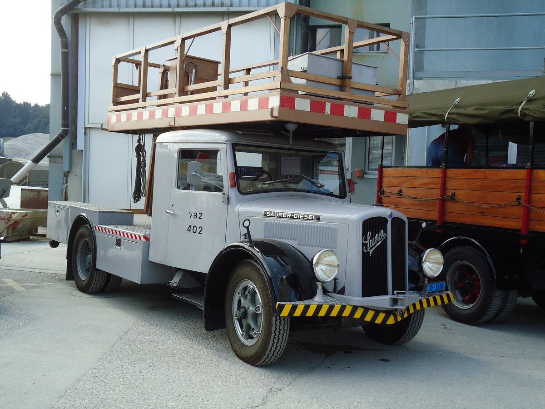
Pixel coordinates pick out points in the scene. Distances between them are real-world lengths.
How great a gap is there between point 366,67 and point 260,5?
8186 mm

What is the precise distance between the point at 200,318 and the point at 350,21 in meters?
3.60

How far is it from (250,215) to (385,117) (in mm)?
1715

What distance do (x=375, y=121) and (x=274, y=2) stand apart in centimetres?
874

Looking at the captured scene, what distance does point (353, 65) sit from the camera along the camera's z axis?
5645 millimetres

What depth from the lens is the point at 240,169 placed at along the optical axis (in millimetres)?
5570

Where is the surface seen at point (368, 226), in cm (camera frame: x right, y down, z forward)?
(81, 19, 466)

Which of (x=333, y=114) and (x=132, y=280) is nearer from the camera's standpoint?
(x=333, y=114)

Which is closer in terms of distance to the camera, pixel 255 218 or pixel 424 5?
pixel 255 218

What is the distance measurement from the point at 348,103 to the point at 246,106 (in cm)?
99

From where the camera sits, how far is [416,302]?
4.84 meters

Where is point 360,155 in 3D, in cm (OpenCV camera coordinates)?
(203, -114, 1284)

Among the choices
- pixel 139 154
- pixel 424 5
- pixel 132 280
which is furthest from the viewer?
pixel 424 5

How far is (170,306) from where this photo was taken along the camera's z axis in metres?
6.85

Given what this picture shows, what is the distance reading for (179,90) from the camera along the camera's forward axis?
6.45m

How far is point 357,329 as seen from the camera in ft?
20.0

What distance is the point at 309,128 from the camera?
6.17 metres

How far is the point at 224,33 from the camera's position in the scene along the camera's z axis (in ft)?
19.1

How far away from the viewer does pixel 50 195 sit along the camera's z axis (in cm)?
1533

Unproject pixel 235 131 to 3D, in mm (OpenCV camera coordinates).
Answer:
(-381, -750, 5707)

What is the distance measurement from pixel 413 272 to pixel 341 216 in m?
0.96

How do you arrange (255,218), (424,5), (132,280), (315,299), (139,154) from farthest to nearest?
(424,5) → (139,154) → (132,280) → (255,218) → (315,299)

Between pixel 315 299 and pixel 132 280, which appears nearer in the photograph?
pixel 315 299
